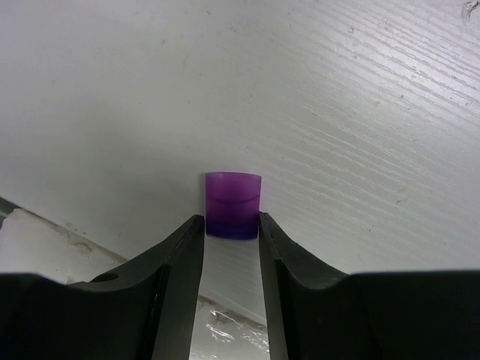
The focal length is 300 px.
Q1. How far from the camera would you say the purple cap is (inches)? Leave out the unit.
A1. 5.4

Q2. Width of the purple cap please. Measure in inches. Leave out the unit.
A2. 1.0

